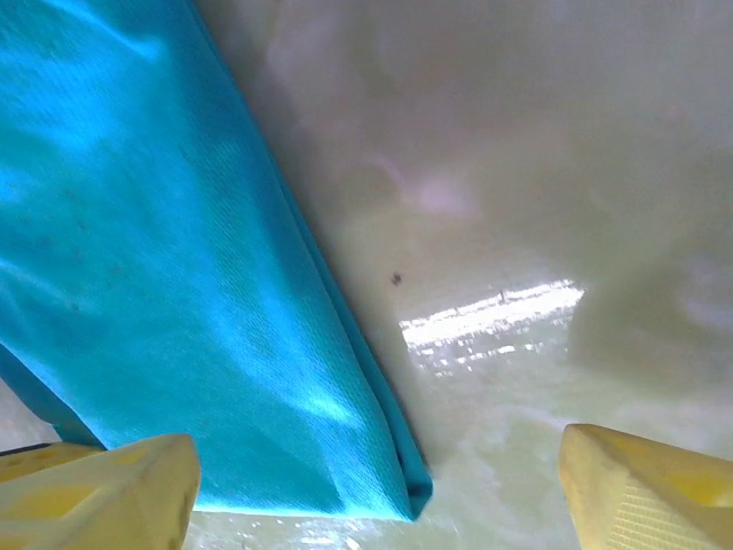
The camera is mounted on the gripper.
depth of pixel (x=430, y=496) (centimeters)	14.7
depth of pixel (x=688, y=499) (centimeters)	6.2
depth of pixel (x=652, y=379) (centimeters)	10.2
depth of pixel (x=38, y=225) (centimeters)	15.2
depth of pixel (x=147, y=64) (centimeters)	11.2
